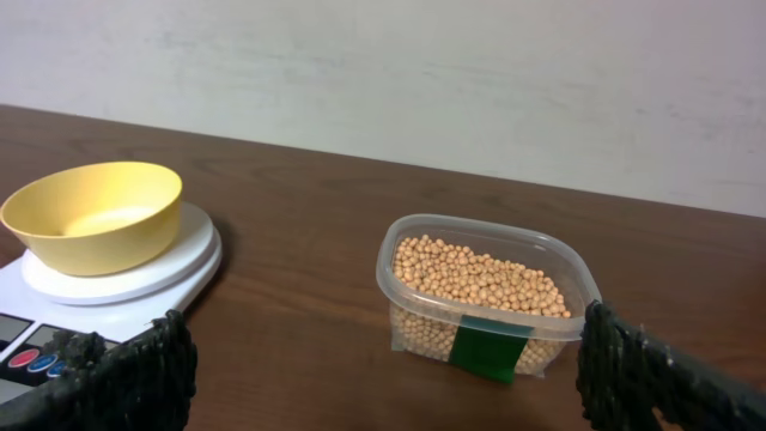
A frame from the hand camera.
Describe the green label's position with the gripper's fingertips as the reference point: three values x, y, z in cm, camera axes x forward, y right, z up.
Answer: [17.7, 7.5, -6.4]
